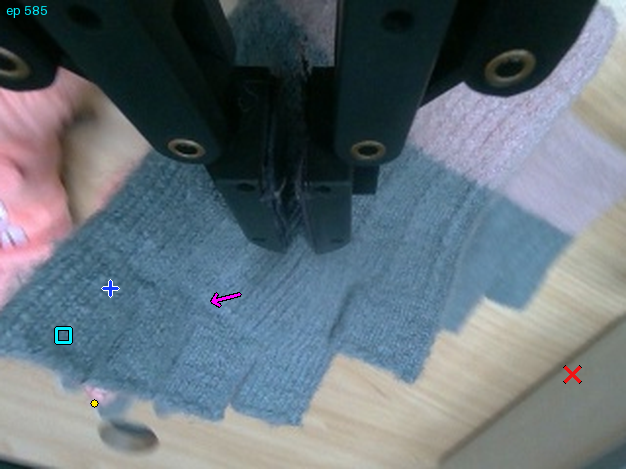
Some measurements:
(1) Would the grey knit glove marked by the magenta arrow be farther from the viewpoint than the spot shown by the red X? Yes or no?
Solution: No
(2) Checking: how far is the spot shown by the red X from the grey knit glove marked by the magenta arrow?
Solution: 29.5 centimeters
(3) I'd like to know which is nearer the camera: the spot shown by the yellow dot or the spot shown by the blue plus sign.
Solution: The spot shown by the blue plus sign
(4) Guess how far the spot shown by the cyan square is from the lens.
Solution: 10.4 centimeters
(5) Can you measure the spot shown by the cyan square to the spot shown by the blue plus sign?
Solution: 1.5 centimeters
